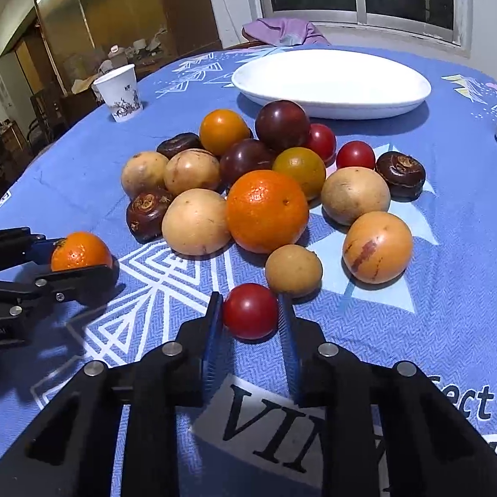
From where the picture was taken, the tangerine near x=267, y=209 is about 0.132 m away.
For the tangerine near x=267, y=209, the width is 0.044 m.
The estimated depth of the small red tomato near x=250, y=305 from the camera is 0.114 m.
